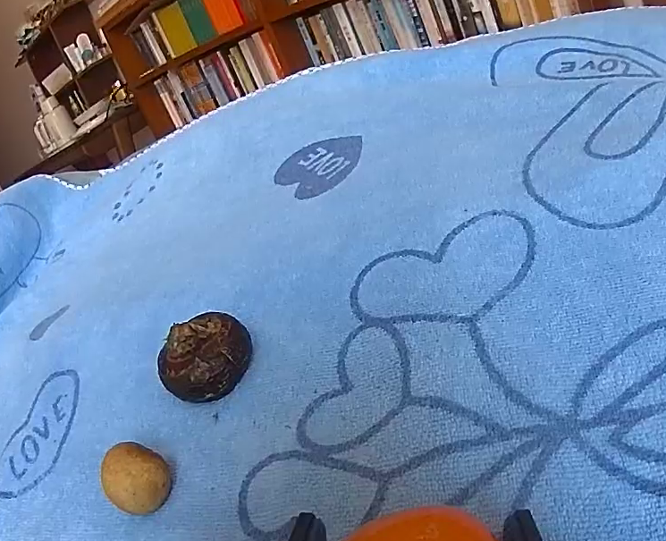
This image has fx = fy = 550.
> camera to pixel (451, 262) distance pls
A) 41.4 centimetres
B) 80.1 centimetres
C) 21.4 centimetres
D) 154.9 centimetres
C) 21.4 centimetres
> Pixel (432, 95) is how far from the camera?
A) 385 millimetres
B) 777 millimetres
A) 385 millimetres
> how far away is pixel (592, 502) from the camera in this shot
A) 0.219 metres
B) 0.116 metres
B) 0.116 metres
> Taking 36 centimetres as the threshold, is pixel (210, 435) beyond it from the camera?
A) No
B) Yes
A) No
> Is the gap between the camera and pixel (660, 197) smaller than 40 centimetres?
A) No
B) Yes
B) Yes
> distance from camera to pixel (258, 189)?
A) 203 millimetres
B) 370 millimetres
B) 370 millimetres
